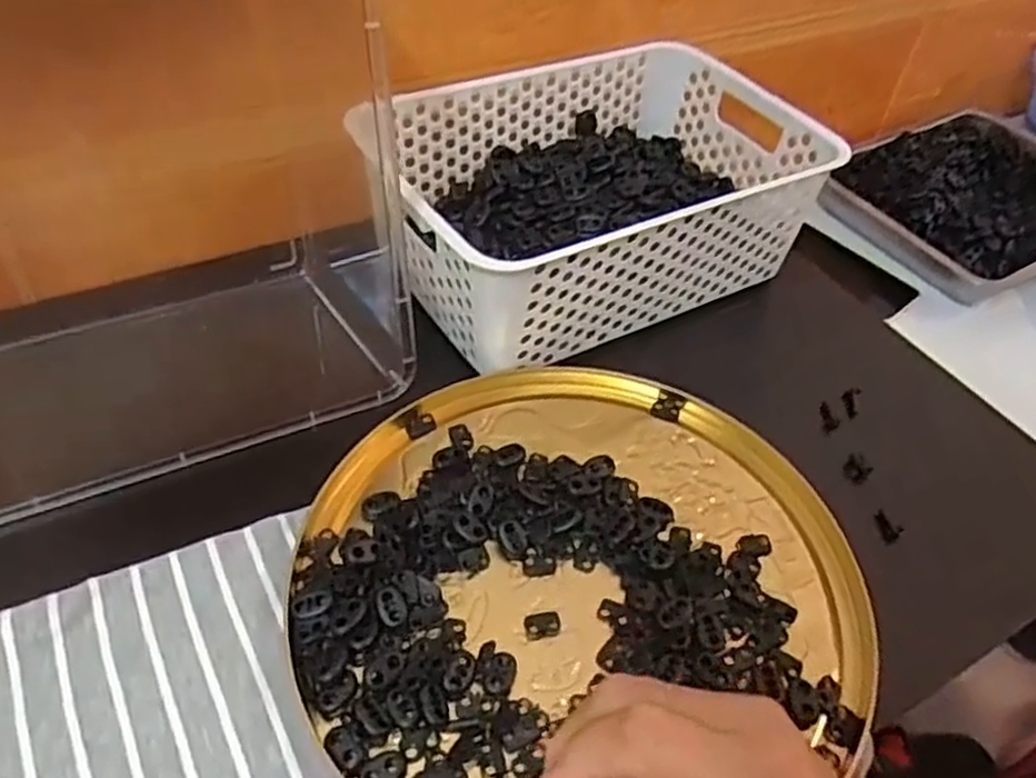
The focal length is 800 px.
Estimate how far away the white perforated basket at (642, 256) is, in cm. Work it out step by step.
Edge pixels: (405, 243), (850, 150)
Physical span ≈ 33.2 cm
Span in pixels = sqrt((850 - 405)^2 + (243 - 150)^2) = 455 px
Distance = focal length * physical span / span in pixels = 800 * 33.2 / 455 = 58.4 cm
